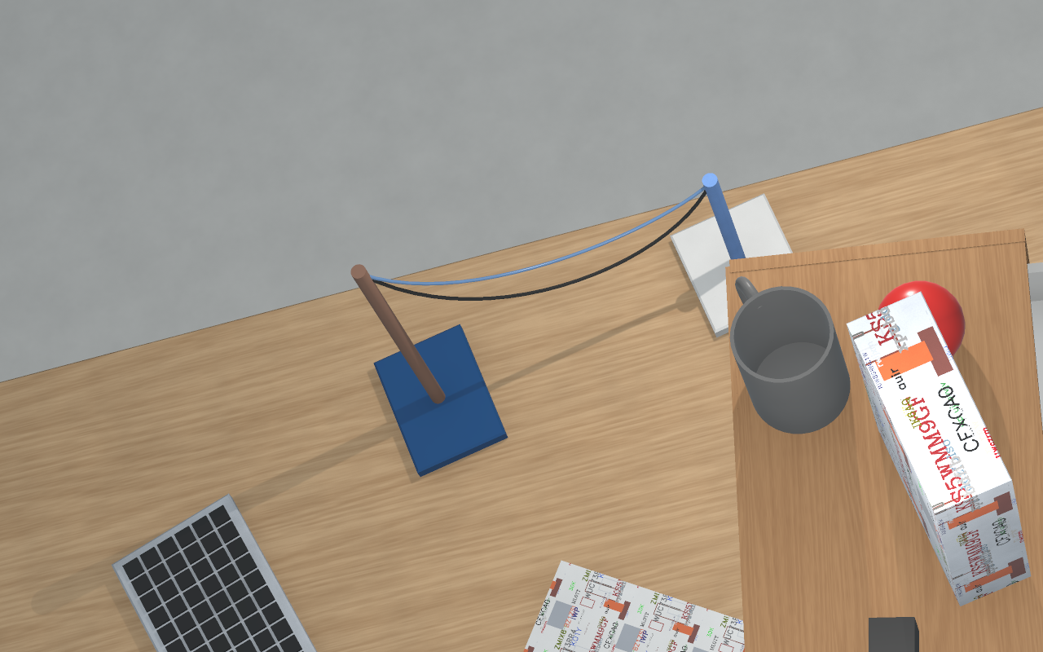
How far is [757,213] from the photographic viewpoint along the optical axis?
9.632ft

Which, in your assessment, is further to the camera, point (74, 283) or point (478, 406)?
point (74, 283)

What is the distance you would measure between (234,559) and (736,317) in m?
0.763

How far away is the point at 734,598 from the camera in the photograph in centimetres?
280.7

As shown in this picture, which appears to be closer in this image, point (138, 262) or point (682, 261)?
point (682, 261)

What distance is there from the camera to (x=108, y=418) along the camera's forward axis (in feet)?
9.888

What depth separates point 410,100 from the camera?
378.8 cm

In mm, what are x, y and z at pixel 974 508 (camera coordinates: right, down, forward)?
(312, 126, 2139)

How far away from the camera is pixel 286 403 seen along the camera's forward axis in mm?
2980

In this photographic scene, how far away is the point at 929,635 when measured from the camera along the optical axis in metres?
2.305

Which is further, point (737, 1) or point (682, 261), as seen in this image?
point (737, 1)

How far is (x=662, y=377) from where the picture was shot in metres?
2.907

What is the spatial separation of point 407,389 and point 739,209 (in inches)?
14.10

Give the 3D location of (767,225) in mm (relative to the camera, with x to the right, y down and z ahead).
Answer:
(232, -95, 2929)

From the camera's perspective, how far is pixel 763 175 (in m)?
3.646

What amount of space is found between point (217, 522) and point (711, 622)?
0.484m

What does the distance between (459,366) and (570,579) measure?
0.797 feet

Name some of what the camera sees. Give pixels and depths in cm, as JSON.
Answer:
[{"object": "mug", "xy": [789, 357], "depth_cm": 241.1}]
